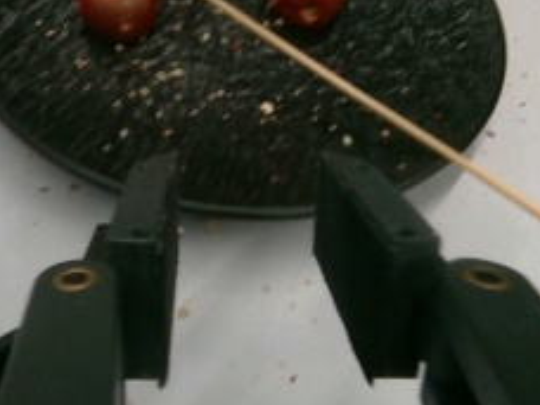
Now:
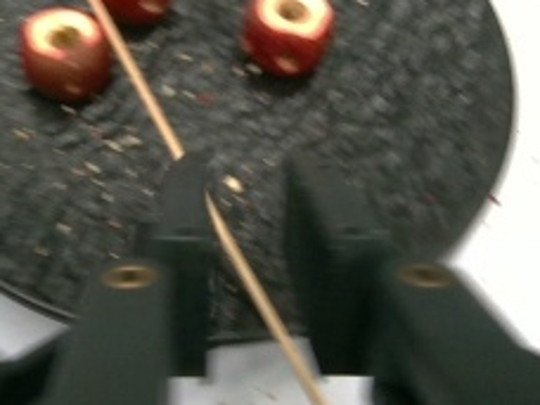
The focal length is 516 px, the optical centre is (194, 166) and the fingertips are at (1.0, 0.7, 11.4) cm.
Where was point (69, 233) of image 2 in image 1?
[127, 137]
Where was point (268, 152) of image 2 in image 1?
[294, 85]
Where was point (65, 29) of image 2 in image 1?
out of view
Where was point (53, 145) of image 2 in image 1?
[107, 73]
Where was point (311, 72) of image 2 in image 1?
[328, 26]
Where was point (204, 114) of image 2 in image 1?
[237, 56]
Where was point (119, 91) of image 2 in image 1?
[163, 35]
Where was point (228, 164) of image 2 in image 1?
[260, 93]
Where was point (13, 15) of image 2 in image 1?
out of view
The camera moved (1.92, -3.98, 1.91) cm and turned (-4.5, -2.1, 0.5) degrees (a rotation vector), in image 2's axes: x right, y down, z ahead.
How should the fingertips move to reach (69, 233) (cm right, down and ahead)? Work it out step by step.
Match in image 1: (127, 137)
Lens distortion: small
Without the rotation = (127, 137) rotated by (4.5, 2.1, -0.5) degrees = (145, 97)
Disparity in y = 97 - 233 = -136 px
Pixels from centre = 97 - 166 = -69 px
Depth = (focal length × move down - pixels from centre × move ahead) / disparity = (516 × (-3.98) - (-69) × 1.91) / (-136) = (-2053.68 - (-131.79)) / (-136) = -1921.89 / (-136) = 14.1 cm
Right of the camera = (x - centre x) × depth / focal length = (69 - 194) × 14.1 / 516 = -3.4 cm
Down from the camera = (y - centre y) × depth / focal length = (233 - 166) × 14.1 / 516 = 1.8 cm
From the fingertips = (right, down, depth) - fingertips = (-3.4, 1.8, 14.1) - (1.0, 0.7, 11.4) = (-4.4, 1.1, 2.7) cm
Between the fingers? no
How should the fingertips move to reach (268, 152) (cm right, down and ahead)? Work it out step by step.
Match in image 1: (294, 85)
Lens distortion: small
Without the rotation = (294, 85) rotated by (4.5, 2.1, -0.5) degrees = (315, 41)
Disparity in y = 41 - 152 = -111 px
Pixels from centre = 41 - 166 = -125 px
Depth = (focal length × move down - pixels from centre × move ahead) / disparity = (516 × (-3.98) - (-125) × 1.91) / (-111) = (-2053.68 - (-238.75)) / (-111) = -1814.93 / (-111) = 16.4 cm
Right of the camera = (x - centre x) × depth / focal length = (268 - 194) × 16.4 / 516 = 2.4 cm
Down from the camera = (y - centre y) × depth / focal length = (152 - 166) × 16.4 / 516 = -0.4 cm
From the fingertips = (right, down, depth) - fingertips = (2.4, -0.4, 16.4) - (1.0, 0.7, 11.4) = (1.4, -1.1, 5.0) cm
Between the fingers? no
